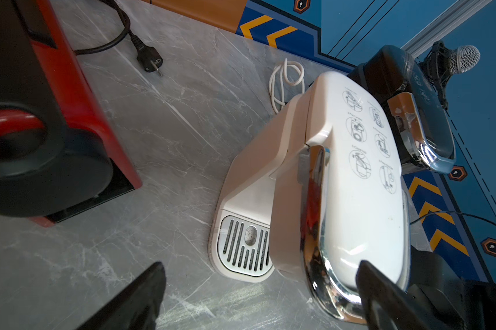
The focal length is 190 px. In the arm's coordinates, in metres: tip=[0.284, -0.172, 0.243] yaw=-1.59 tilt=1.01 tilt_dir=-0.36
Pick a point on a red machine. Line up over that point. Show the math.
Red machine: at (61, 169)
Where the gripper would land: (186, 266)
Offset right in the picture: about -0.107 m
Offset up in the picture: about 0.050 m
Picture right, in the arm's axes = (cos(yaw), sin(yaw)) = (cos(-1.59), sin(-1.59)) = (-0.019, -1.000)
Picture up, in the arm's axes = (-sin(yaw), cos(yaw)) = (1.000, -0.019)
Move = offset right * picture right + offset up * picture up = -0.107 * (-0.019, -1.000) + 0.050 * (1.000, -0.019) = (0.052, 0.106) m
Target = tip + move = (0.284, -0.172) + (0.052, 0.106) = (0.336, -0.066) m
Length of the move = sqrt(0.052^2 + 0.106^2) = 0.118 m
Lined up before moving (within 0.02 m)? 0.118 >= 0.02, so no
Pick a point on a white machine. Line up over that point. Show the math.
White machine: at (311, 207)
Where the gripper would land: (186, 266)
Offset right in the picture: about 0.037 m
Offset up in the picture: about 0.035 m
Picture right, in the arm's axes = (cos(yaw), sin(yaw)) = (cos(-1.59), sin(-1.59)) = (-0.019, -1.000)
Picture up, in the arm's axes = (-sin(yaw), cos(yaw)) = (1.000, -0.019)
Move = offset right * picture right + offset up * picture up = 0.037 * (-0.019, -1.000) + 0.035 * (1.000, -0.019) = (0.034, -0.038) m
Target = tip + move = (0.284, -0.172) + (0.034, -0.038) = (0.318, -0.210) m
Length of the move = sqrt(0.034^2 + (-0.038)^2) = 0.051 m
Lined up before moving (within 0.02 m)? 0.051 >= 0.02, so no
